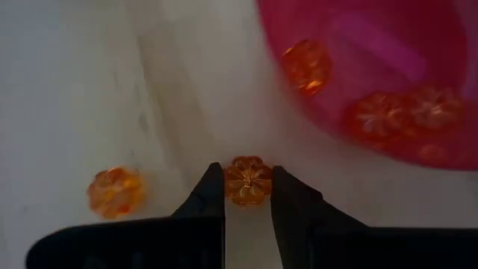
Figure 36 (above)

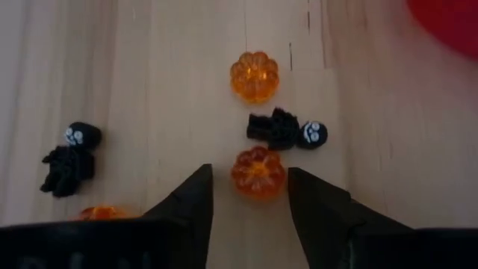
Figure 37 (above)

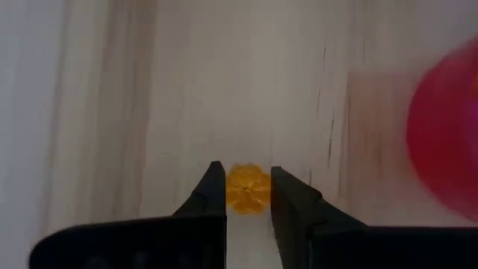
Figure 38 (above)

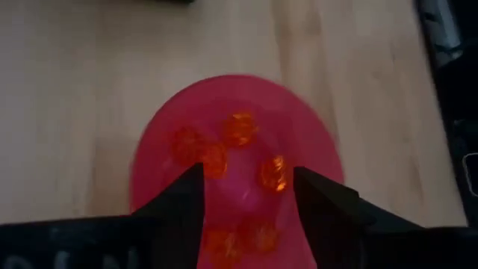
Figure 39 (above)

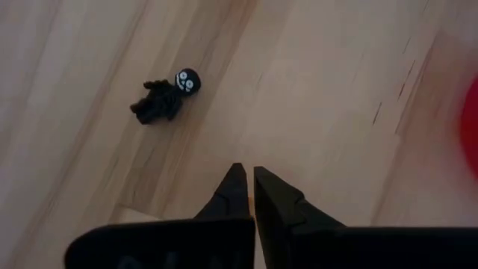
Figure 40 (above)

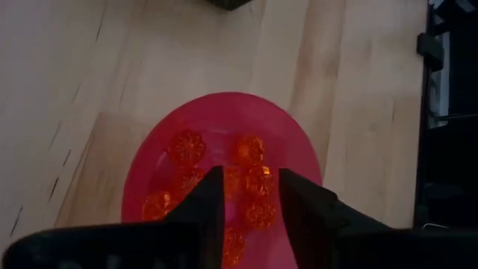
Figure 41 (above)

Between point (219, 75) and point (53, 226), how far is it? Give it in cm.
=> 13.4 centimeters
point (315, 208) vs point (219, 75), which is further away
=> point (219, 75)
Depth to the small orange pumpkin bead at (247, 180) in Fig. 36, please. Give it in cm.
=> 10.8 centimeters
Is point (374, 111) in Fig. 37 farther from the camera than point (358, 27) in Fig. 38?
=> nope
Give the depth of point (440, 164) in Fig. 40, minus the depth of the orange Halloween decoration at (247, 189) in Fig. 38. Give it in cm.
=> 4.2 centimeters
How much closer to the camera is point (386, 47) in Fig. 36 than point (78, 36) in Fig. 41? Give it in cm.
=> 2.2 centimeters
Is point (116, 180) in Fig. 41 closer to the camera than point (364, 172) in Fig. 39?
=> yep
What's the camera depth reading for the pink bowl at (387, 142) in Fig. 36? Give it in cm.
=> 11.0 centimeters
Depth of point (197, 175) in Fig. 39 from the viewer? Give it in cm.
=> 8.7 centimeters
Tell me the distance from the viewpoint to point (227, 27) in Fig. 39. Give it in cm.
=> 18.7 centimeters
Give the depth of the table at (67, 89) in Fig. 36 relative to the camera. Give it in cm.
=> 12.5 centimeters
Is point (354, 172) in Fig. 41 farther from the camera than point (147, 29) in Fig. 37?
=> yep
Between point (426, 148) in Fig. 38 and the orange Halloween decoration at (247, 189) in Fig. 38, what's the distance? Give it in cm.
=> 10.3 centimeters
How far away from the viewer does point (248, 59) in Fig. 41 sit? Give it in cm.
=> 18.8 centimeters
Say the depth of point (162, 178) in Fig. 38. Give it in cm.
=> 12.9 centimeters
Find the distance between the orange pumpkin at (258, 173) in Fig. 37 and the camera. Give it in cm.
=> 10.8 centimeters
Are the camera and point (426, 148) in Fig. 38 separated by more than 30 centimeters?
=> nope
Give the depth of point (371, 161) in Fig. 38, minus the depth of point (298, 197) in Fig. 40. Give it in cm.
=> 5.4 centimeters
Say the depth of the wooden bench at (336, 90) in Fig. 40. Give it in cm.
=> 14.0 centimeters
